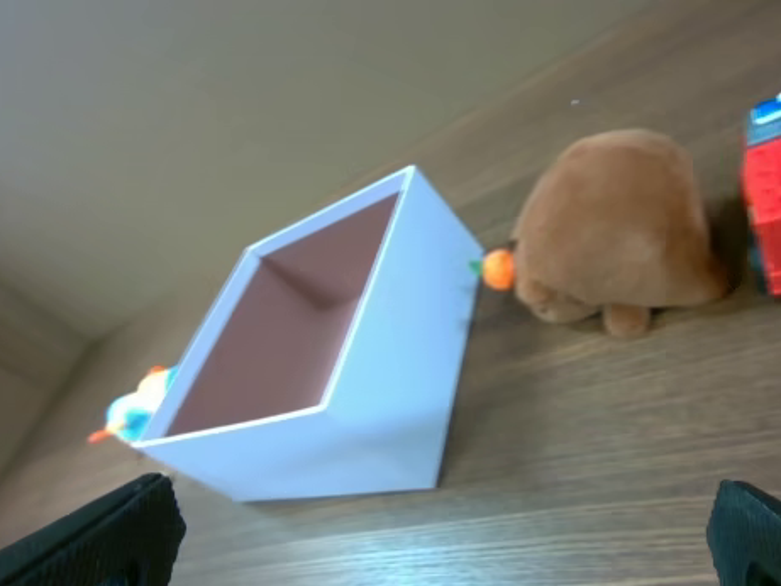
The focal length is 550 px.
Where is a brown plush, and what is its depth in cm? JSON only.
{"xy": [612, 256], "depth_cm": 26.1}
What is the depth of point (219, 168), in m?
0.726
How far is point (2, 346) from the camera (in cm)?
91.9
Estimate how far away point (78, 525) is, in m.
0.072
